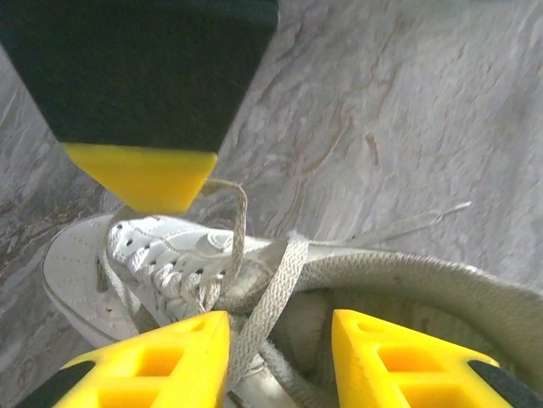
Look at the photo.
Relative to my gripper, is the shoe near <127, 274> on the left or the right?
left
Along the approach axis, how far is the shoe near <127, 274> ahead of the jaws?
6 cm
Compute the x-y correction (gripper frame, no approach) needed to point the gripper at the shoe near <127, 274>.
left: 7 cm, down: 3 cm
